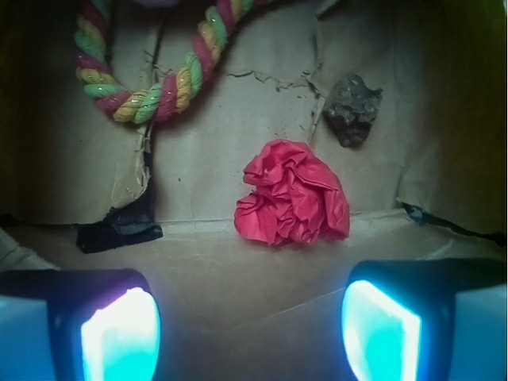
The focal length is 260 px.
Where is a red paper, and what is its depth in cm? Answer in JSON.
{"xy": [297, 204], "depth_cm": 12.7}
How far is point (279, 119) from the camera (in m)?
0.17
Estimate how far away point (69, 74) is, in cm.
15.8
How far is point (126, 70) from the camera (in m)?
0.16
